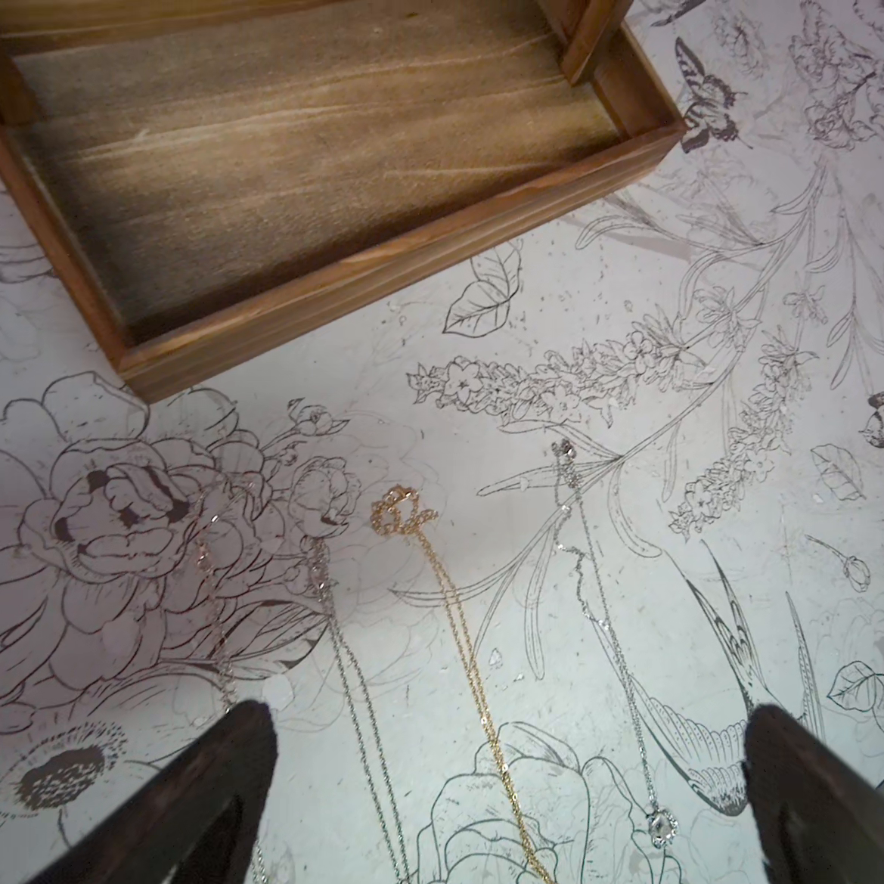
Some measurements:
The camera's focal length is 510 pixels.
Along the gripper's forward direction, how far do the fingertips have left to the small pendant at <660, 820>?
~75 millimeters

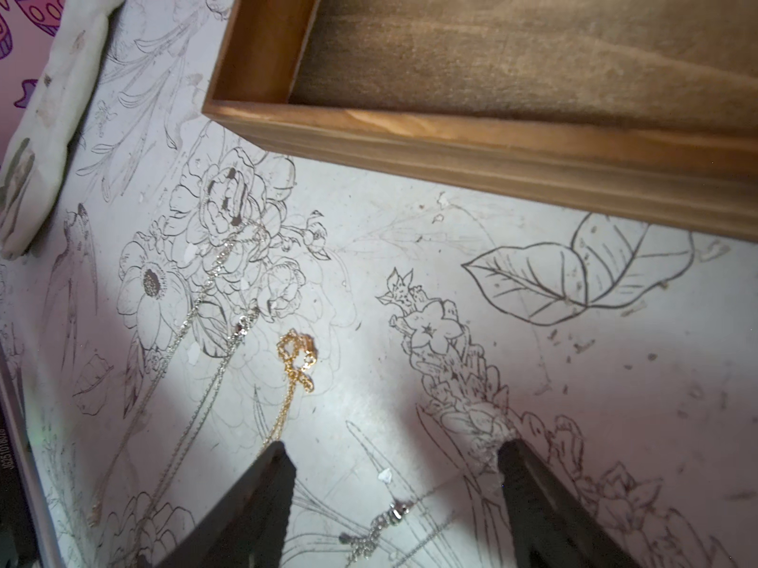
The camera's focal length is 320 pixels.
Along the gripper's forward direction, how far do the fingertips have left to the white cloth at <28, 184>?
~240 millimeters

